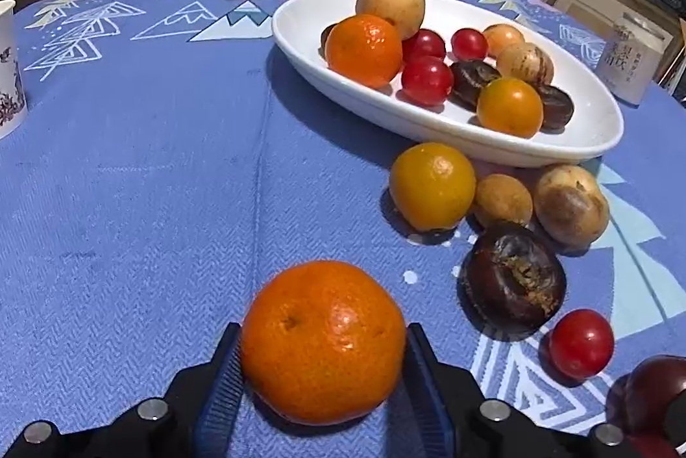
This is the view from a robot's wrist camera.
Q: Would it be a mistake to describe the orange near (324, 336) as being to the right of the dark brown wrinkled fruit near (515, 284) in this photo?
A: Yes
Q: Explaining to a person looking back at the camera: is the orange near (324, 336) on their right or left relative to the dark brown wrinkled fruit near (515, 284)?
A: Right
Q: Once the photo is flipped top to bottom, which side of the frame holds the white plate near (594, 128), left or right?
A: Right
